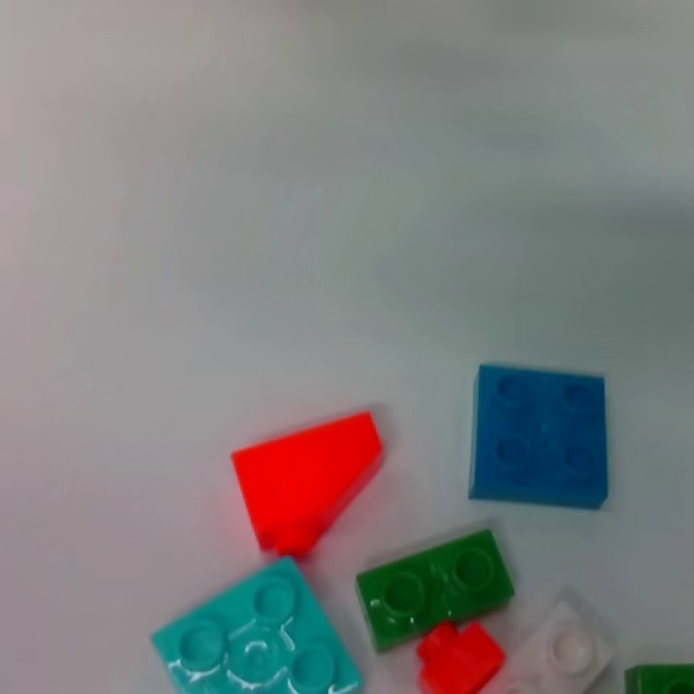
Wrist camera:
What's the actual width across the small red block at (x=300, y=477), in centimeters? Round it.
2 cm
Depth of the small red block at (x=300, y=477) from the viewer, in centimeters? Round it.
18 cm
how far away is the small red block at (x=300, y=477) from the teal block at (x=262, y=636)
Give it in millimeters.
32 mm
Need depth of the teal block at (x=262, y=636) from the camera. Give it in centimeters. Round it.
17 cm
